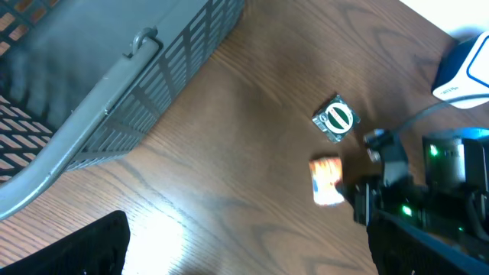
**Does the robot need to move its hand up or down, as its camera sees things, to point at the basket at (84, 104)?**
Up, as the camera sees it.

**Is the basket left or right of the gripper, and by how much (cm)?**
About 10.6 cm left.

**If the hand keeps moving straight where it points, how far until the fingertips are level with the basket (cm)?**
8.5 cm more.

